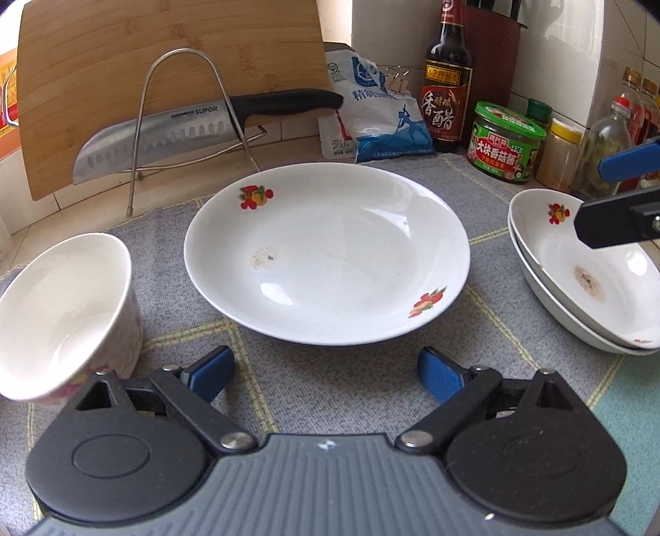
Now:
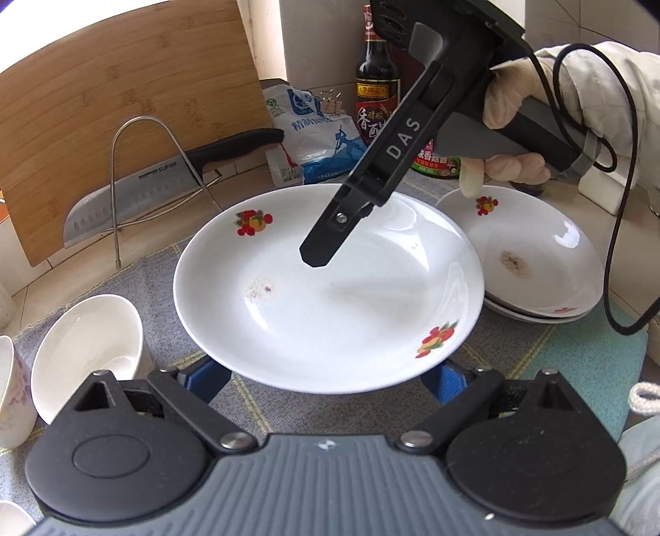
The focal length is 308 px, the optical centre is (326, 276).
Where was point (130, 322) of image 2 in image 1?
[119, 271]
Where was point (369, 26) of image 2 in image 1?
[447, 8]
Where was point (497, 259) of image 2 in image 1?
[571, 272]
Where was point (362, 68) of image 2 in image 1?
[434, 50]
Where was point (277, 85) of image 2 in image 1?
[342, 50]
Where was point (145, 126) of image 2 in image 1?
[190, 63]
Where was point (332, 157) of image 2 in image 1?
[392, 135]
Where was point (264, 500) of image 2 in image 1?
on the gripper
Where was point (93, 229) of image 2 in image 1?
[109, 168]
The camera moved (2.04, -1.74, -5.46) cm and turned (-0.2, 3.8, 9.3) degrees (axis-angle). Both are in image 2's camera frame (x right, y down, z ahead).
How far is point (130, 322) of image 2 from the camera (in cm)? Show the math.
In image 1: (119, 271)
Lens distortion: too large to triangulate
Estimated depth ≈ 18.8 cm
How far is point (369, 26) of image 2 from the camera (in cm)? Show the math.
In image 1: (447, 8)
Lens distortion: too large to triangulate
Estimated depth ≈ 31.4 cm
